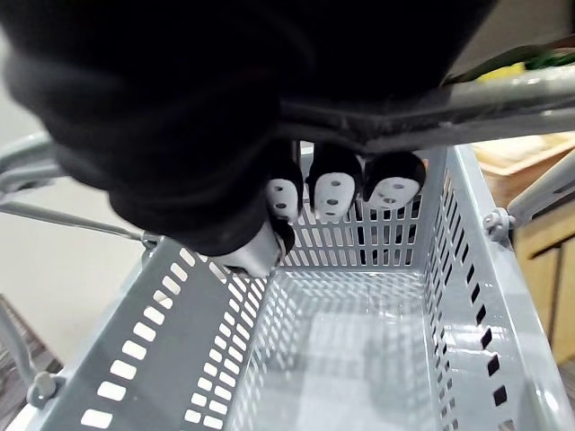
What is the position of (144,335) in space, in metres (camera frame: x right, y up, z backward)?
(-0.116, -0.093, -0.229)

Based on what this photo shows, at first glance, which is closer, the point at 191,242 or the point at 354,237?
the point at 191,242

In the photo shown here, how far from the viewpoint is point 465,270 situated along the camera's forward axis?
18.2 cm

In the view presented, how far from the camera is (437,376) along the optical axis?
0.258m

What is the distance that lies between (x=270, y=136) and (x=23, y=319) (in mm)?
1208

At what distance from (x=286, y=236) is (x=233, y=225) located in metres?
0.037

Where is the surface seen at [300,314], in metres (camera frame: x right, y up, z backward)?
(0.026, -0.116, -0.353)

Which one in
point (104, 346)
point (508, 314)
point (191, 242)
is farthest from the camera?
point (104, 346)

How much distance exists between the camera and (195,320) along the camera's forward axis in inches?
10.90

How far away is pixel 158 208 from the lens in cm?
6.4

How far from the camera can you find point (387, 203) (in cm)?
9.0

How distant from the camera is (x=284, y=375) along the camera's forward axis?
319 mm

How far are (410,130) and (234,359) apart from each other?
32.6 cm

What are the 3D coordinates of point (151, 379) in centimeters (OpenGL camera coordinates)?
(-11.2, -13.3, -23.4)

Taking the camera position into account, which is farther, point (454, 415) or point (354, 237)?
point (354, 237)

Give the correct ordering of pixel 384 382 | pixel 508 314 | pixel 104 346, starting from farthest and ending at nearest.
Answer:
pixel 384 382 → pixel 104 346 → pixel 508 314

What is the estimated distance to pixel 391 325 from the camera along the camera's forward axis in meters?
0.316

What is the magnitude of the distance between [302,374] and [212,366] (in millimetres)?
103

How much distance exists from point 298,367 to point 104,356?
206 millimetres

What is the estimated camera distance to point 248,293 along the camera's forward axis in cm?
34.7

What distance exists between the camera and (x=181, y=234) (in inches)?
2.84

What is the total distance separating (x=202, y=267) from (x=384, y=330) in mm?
221

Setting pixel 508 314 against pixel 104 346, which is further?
pixel 104 346
